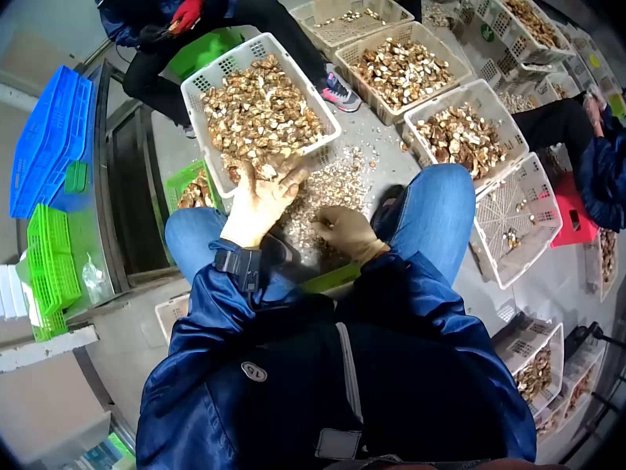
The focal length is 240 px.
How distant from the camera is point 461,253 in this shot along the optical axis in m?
0.367

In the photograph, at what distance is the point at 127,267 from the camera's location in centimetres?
84.8

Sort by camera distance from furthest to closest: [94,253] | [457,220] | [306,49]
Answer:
1. [306,49]
2. [94,253]
3. [457,220]

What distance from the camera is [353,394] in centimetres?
18.1

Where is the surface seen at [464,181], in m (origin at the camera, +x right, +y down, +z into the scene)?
(0.261, -0.089, 0.347)

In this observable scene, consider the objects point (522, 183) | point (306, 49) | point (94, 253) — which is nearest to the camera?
point (94, 253)

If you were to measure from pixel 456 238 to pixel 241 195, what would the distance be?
1.198 ft

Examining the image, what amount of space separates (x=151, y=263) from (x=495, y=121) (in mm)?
1691

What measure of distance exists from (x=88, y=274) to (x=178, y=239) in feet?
1.094

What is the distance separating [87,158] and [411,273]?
892mm

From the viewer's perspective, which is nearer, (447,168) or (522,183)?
(447,168)

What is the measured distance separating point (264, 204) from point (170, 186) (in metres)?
0.697

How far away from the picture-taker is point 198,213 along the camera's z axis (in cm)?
44.7

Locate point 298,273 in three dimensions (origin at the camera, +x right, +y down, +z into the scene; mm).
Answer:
(-51, 135, 844)

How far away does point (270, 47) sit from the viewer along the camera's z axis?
620 millimetres

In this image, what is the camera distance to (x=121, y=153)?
2.849 ft

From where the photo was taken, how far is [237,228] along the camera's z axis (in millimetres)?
387

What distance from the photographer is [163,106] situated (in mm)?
707

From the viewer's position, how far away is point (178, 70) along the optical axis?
28.58 inches

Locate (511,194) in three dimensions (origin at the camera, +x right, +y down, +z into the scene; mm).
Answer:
(857, -162, 759)

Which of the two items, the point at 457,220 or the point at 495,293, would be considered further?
the point at 495,293

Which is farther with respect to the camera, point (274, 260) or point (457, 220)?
point (274, 260)

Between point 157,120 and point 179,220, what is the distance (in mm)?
923
